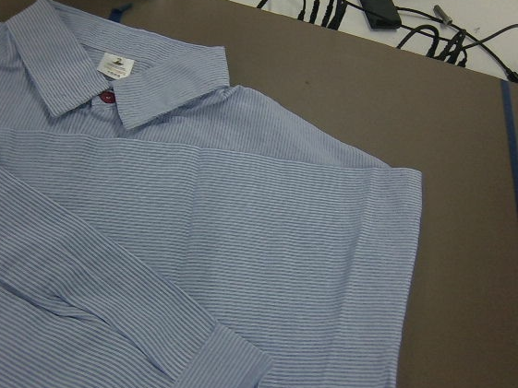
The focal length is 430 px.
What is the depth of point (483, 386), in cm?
31.1
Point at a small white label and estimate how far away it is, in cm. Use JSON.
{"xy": [114, 66], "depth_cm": 36.2}
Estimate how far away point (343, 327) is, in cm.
30.5
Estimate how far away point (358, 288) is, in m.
0.323
